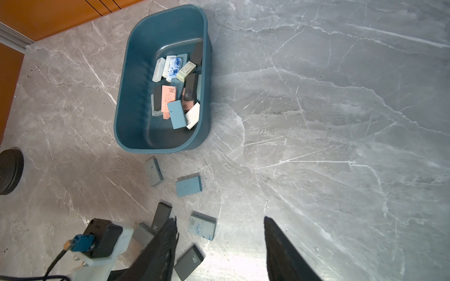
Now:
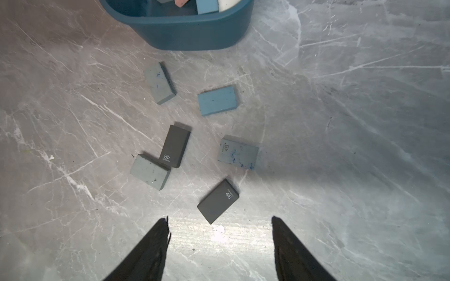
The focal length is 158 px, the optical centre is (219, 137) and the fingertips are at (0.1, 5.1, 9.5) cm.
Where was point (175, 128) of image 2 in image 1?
[161, 205]
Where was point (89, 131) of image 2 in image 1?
[111, 204]
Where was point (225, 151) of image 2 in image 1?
[192, 225]
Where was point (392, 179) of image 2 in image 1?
[317, 254]
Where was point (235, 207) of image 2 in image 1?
[200, 269]
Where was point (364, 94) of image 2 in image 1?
[291, 182]
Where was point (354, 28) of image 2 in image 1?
[282, 132]
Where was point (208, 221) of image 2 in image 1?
[181, 279]
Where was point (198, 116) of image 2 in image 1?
[177, 196]
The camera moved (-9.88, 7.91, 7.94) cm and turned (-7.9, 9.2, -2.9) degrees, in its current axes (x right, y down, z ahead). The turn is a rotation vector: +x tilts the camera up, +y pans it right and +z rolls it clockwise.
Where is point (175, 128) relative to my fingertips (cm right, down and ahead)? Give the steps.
Same point in image 1: (161, 205)
Lens distortion: small, but non-square pixels can throw off triangulation
Estimated depth ≈ 19.2 cm
Right of the camera = (x - centre x) * depth / focal length = (175 - 219) * 19.2 / 158 = -5.3 cm
Down from the camera = (y - centre y) * depth / focal length = (128 - 137) * 19.2 / 158 = -1.1 cm
Offset = (right, down, depth) - fingertips = (-5.3, -1.1, 19.2) - (0.1, 5.1, 9.5) = (-5.4, -6.2, 9.7) cm
Would closing now pinch that exact spot? no
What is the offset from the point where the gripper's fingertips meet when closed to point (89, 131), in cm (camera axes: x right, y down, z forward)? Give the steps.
Same point in image 1: (111, 204)
Lens distortion: small, but non-square pixels can throw off triangulation
Estimated depth ≈ 21.6 cm
Right of the camera = (x - centre x) * depth / focal length = (89 - 219) * 21.6 / 158 = -17.8 cm
Down from the camera = (y - centre y) * depth / focal length = (131 - 137) * 21.6 / 158 = -0.8 cm
Offset = (right, down, depth) - fingertips = (-17.8, -0.8, 21.6) - (0.1, 5.1, 9.5) = (-17.9, -5.9, 12.1) cm
Would closing now pinch that exact spot? no
